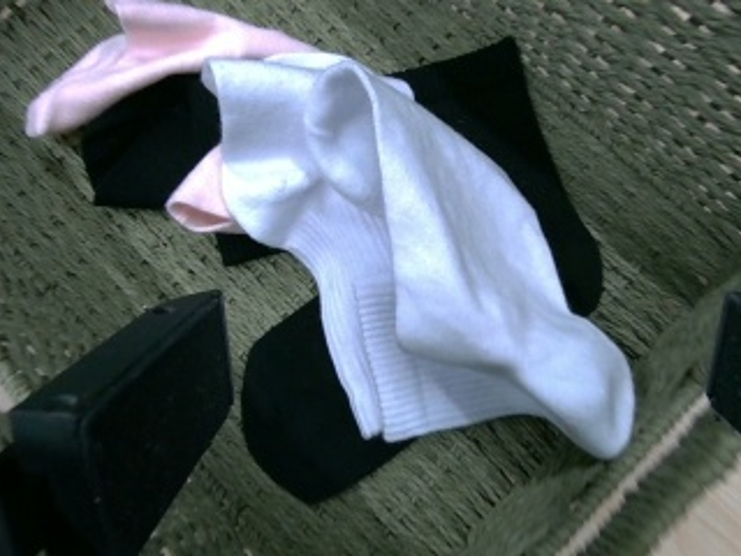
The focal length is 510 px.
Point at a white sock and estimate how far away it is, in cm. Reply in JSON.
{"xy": [360, 186], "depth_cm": 21.3}
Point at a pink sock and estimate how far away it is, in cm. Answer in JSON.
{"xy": [174, 35], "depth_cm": 23.3}
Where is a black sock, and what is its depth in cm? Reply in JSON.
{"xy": [311, 450], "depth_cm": 22.1}
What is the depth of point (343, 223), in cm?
22.2
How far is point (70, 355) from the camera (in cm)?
21.7
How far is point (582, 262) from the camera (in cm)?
23.5
